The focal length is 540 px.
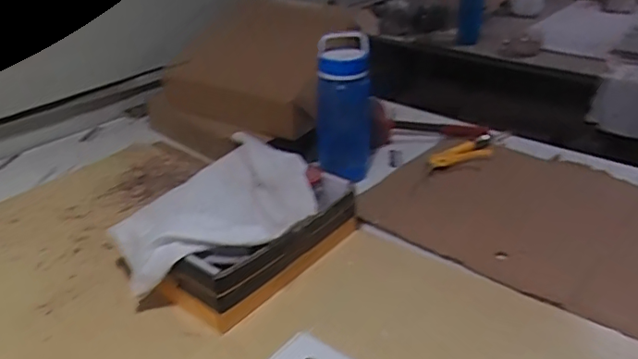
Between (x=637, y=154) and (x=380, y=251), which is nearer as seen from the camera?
(x=380, y=251)

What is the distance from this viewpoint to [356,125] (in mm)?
1062

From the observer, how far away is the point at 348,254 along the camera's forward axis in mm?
917

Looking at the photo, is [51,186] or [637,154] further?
[637,154]

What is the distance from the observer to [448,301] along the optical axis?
790 mm

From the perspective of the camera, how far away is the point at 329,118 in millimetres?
1054

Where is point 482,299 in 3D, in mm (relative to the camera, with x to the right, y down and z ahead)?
(230, 168, 760)

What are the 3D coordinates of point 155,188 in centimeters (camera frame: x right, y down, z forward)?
(-32.1, 1.7, 106.1)

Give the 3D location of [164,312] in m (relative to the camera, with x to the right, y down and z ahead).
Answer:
(-0.221, 0.189, 0.771)

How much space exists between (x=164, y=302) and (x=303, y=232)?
0.225 metres

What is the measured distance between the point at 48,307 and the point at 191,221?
242mm

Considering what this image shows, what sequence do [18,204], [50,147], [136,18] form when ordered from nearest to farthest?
1. [18,204]
2. [136,18]
3. [50,147]

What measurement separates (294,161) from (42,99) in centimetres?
67.4

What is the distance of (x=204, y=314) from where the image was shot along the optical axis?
0.757 m

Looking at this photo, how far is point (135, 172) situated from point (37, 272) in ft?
1.050

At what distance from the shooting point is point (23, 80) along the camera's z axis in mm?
1183

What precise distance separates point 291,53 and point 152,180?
0.377m

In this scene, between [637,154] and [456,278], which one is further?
[637,154]

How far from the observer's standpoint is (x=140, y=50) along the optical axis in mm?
1206

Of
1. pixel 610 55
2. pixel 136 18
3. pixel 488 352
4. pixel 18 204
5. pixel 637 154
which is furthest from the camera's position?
pixel 637 154

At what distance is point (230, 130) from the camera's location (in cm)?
115.6

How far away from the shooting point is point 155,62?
48.04 inches

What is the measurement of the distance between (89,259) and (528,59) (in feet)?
4.854
